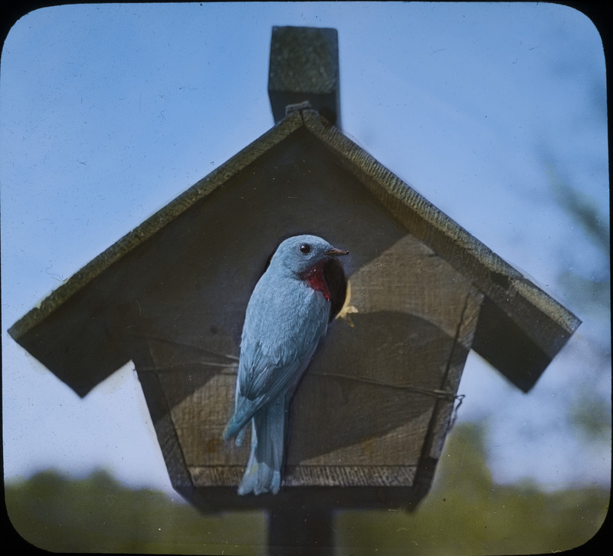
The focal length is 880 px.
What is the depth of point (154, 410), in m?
0.54
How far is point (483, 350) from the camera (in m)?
0.54
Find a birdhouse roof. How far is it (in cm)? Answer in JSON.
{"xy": [503, 288], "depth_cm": 51.9}
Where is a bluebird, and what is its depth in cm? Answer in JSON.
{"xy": [281, 348], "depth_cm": 50.9}
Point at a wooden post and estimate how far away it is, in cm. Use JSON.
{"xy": [322, 92], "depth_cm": 53.6}
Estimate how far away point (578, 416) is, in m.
0.55
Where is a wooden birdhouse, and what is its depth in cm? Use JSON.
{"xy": [358, 353], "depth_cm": 52.7}
